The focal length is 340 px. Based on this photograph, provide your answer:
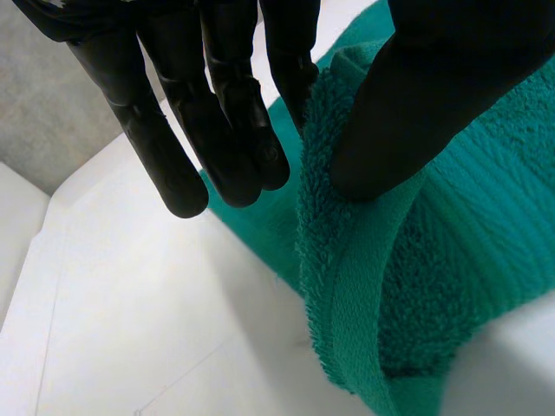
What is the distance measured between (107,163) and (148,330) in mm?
389

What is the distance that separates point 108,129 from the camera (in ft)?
1.99

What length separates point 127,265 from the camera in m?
0.30

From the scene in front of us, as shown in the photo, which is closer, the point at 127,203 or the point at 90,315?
the point at 90,315

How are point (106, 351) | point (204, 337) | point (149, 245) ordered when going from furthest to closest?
point (149, 245) → point (106, 351) → point (204, 337)

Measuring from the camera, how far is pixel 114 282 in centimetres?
29.5

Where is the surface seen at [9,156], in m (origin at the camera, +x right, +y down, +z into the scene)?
(-0.450, -0.092, 0.565)

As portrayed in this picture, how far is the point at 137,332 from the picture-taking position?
0.777 ft

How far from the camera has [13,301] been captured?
0.38 metres

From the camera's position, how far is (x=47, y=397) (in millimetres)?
244

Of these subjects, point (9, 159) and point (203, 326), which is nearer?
point (203, 326)

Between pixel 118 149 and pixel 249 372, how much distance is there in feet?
1.62

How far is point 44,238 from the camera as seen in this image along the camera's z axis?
463mm

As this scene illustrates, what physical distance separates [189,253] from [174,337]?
6.8 centimetres

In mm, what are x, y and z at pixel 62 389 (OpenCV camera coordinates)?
(-154, 128, 241)

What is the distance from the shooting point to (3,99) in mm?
528

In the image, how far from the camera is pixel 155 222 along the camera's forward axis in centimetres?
32.4

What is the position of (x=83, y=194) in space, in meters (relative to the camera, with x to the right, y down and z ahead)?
(-0.289, -0.024, 0.502)

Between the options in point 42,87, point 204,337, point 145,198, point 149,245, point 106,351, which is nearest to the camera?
point 204,337

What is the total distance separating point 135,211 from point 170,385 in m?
0.22

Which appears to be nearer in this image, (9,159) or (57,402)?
(57,402)

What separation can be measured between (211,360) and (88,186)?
43.2 centimetres

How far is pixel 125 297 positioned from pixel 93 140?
17.30 inches
